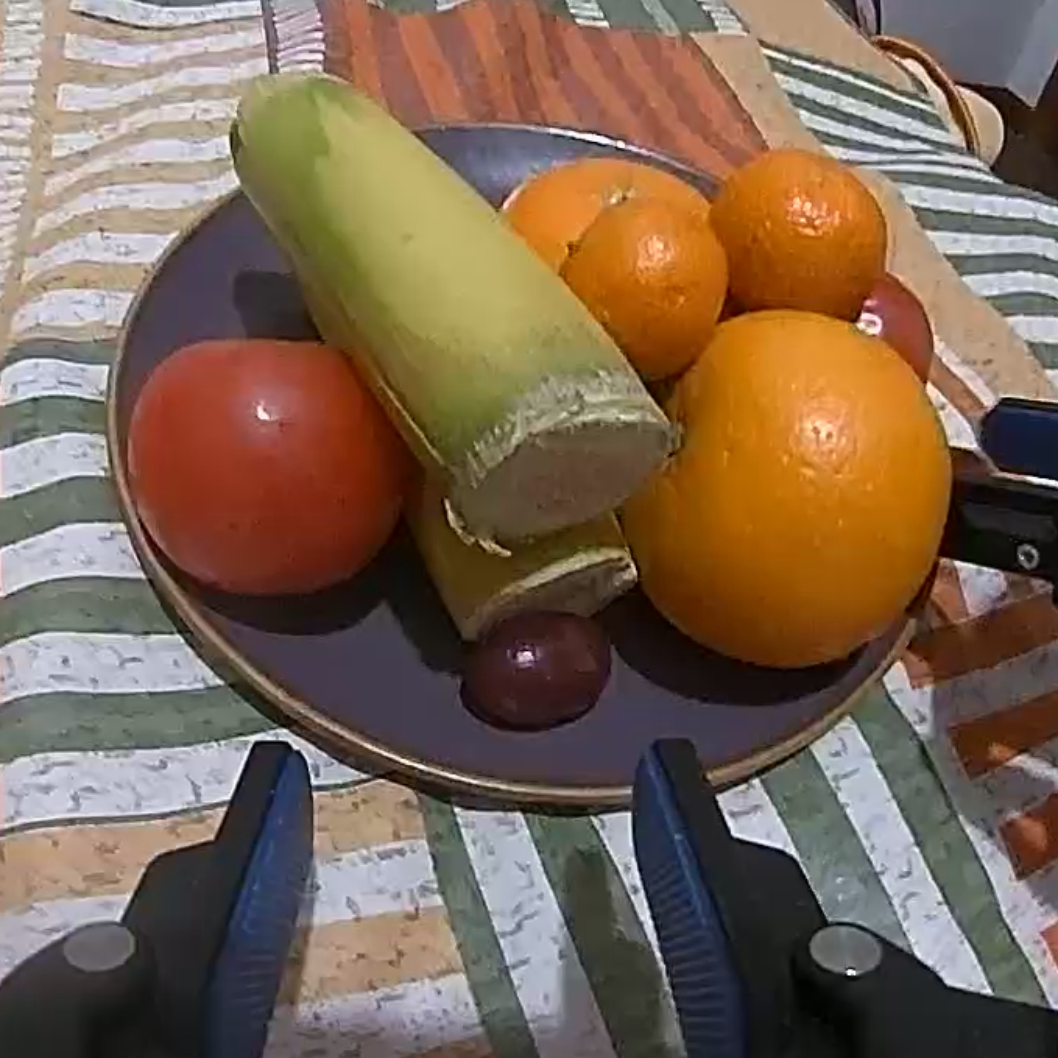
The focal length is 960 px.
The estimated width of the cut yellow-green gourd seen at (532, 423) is 34 millimetres.
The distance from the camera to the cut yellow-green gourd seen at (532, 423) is 132 millimetres.
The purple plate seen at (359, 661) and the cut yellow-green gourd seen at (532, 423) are 66 millimetres apart.
